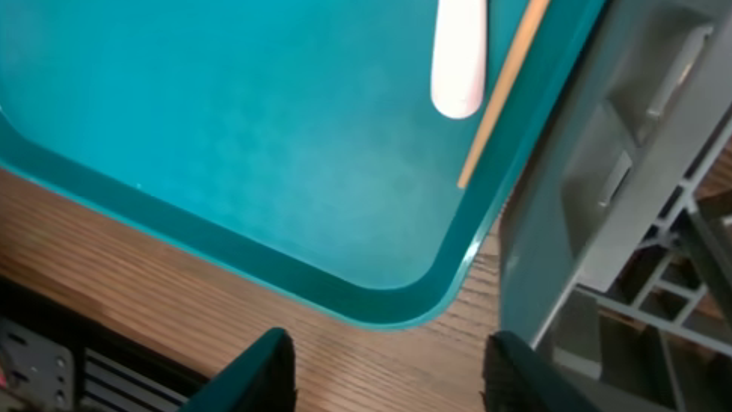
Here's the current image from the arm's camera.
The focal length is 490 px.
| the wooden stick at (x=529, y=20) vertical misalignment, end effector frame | Up 1.9 inches. |
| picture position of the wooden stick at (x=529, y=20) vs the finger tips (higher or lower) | Higher. |
